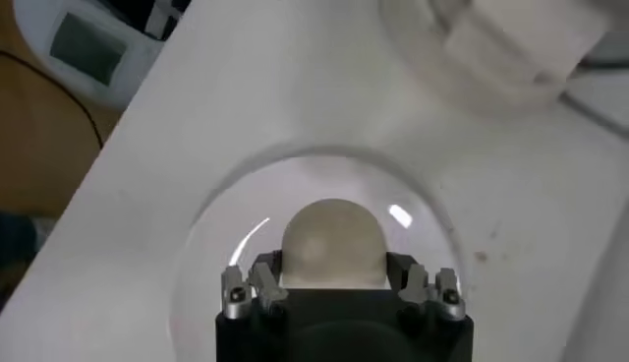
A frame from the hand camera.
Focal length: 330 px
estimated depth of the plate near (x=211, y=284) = 34 centimetres.
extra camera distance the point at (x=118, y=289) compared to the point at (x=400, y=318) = 19 centimetres.
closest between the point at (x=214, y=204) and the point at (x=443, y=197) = The point at (x=214, y=204).
